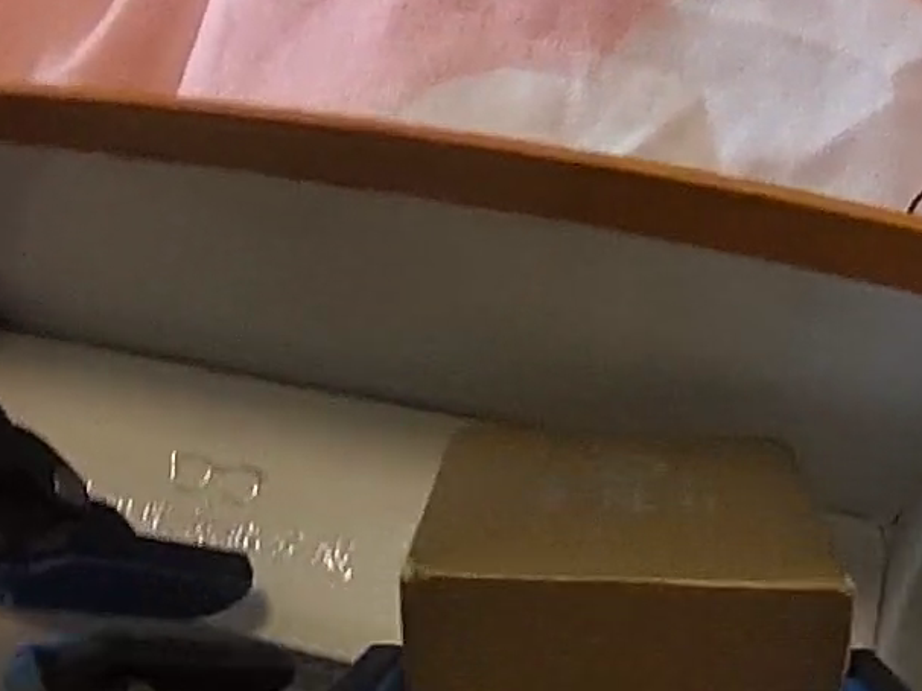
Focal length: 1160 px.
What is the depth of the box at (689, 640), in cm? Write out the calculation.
True size ≈ 4.8 cm
Endpoints: (403, 628), (847, 647)
Apparent size = √((847 − 403)² + (647 − 628)²) = 444 px
Depth = focal length × true size / apparent size = 1160 × 4.8 / 444 = 12.5 cm
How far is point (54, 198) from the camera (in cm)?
17.0
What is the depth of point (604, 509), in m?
0.138
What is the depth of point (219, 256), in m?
0.181
